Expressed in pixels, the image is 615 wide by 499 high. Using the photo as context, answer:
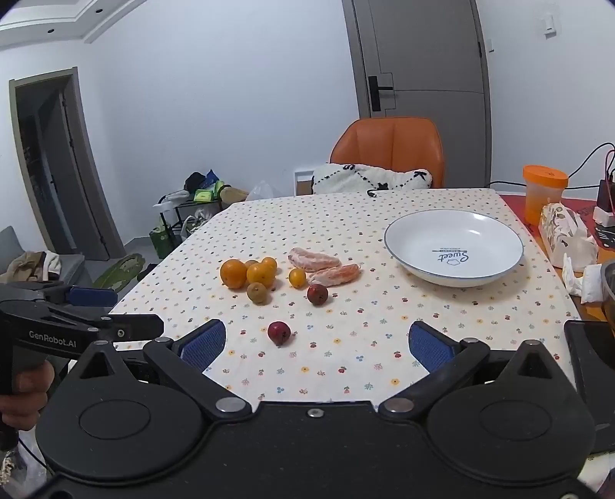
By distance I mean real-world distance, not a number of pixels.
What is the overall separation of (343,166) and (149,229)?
2242 millimetres

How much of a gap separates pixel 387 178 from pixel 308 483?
105.3 cm

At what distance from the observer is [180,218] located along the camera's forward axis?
2171 millimetres

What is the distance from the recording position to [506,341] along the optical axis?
0.799 feet

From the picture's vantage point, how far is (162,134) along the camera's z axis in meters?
1.98

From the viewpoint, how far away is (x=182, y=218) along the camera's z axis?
2.17m

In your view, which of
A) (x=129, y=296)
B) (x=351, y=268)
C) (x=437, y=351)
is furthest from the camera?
(x=129, y=296)

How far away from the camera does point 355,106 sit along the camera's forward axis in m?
1.66

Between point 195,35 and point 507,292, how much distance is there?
7.737 ft

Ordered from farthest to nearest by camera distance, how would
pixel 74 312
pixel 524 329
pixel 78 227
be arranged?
pixel 78 227 → pixel 524 329 → pixel 74 312

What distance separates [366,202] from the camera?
2.100ft

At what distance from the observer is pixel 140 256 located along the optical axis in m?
2.42

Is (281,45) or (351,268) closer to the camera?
(351,268)

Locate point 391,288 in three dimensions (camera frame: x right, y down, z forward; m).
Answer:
(0.097, 0.044, 0.360)

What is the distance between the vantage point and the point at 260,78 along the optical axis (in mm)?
1662

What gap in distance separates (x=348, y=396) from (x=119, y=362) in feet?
0.69

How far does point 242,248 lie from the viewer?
20.70 inches

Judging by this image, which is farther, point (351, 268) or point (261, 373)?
point (351, 268)

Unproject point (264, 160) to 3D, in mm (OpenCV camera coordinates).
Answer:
(-362, -665, 1950)

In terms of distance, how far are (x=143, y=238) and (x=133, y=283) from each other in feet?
2.44

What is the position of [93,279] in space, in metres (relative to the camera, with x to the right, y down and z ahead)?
(-2.153, 0.250, 2.164)

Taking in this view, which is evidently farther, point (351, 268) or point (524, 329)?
point (351, 268)

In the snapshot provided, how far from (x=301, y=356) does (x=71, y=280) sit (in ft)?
5.10
